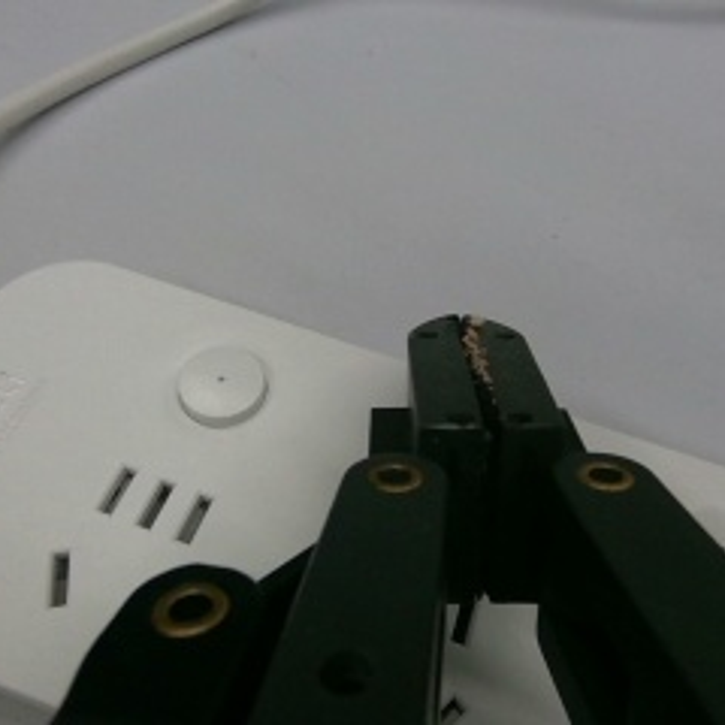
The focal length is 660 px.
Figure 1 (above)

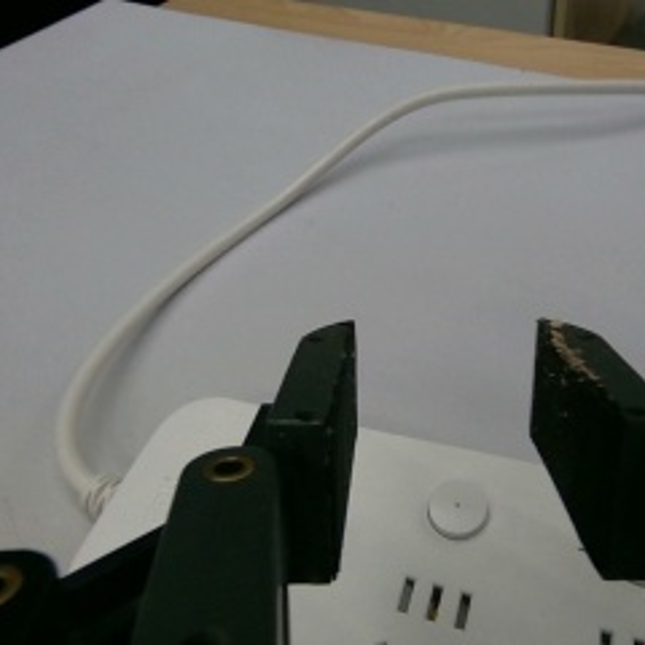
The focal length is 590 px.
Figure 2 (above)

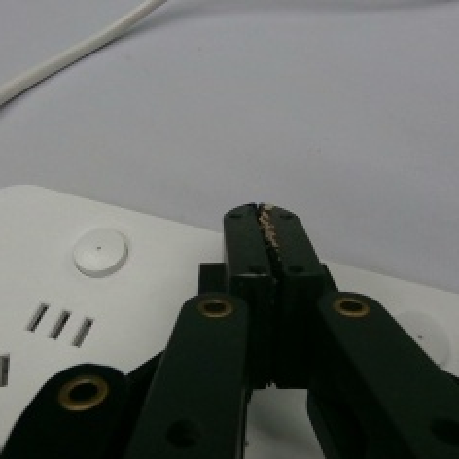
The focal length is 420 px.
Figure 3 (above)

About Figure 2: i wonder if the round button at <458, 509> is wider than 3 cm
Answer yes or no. No
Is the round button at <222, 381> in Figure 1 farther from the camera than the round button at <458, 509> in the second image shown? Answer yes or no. No
